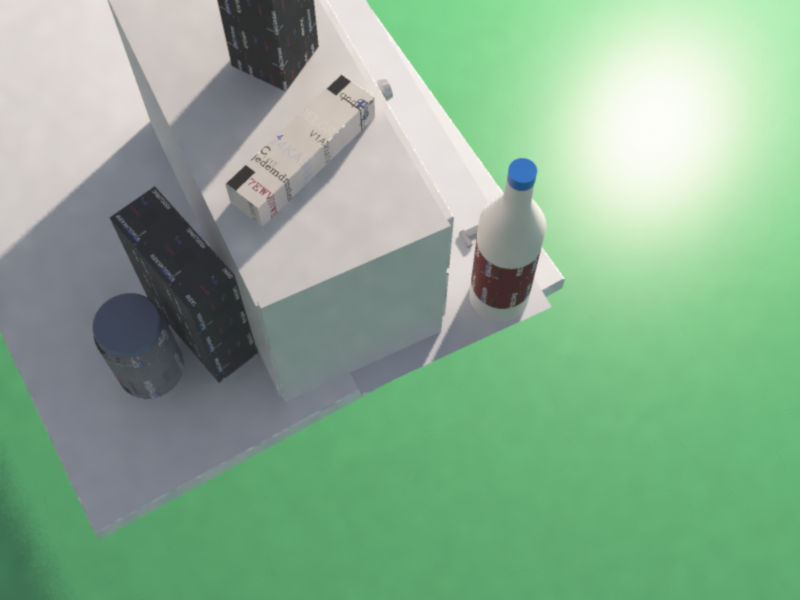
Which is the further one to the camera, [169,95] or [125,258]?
[125,258]

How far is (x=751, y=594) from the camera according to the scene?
1.91m

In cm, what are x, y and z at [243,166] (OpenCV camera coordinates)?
(-16.6, -14.2, 118.5)

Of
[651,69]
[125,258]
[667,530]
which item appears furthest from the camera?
[651,69]

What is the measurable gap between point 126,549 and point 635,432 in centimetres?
92.6

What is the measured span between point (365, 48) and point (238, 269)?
22.49 inches

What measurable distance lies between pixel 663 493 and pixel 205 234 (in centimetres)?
100.2

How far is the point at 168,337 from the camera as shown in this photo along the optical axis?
128.4 cm

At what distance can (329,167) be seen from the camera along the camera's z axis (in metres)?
1.19

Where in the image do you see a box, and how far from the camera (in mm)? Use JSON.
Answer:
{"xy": [186, 283], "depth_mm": 1185}

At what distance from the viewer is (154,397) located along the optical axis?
1.36 m

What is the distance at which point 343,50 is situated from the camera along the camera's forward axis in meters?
1.25

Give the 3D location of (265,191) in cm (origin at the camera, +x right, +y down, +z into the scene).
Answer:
(-13.6, -11.0, 112.8)

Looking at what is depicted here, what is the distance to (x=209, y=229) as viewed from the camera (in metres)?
1.30

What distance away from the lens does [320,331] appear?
4.039 feet

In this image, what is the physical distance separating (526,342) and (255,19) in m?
1.10

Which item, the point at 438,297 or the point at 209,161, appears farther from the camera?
the point at 438,297

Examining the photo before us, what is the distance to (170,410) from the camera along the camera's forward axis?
1.36 m
